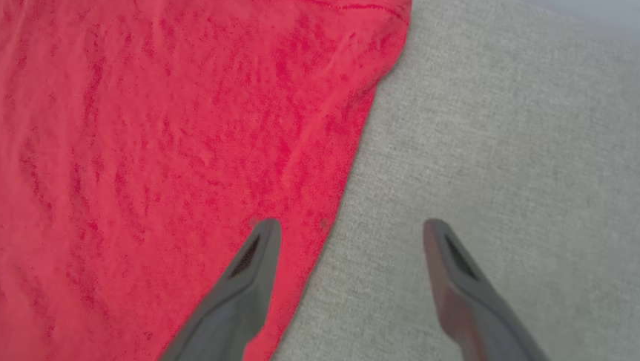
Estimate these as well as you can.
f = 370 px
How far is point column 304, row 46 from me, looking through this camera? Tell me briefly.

9.7 inches, roughly.

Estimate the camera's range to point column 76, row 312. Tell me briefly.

It's 8.3 inches away.

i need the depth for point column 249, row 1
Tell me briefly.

10.2 inches from the camera.

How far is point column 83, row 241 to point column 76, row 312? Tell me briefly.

roughly 1.6 inches

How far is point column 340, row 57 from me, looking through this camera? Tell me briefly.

Close to 9.6 inches.

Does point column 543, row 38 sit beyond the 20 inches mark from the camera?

no

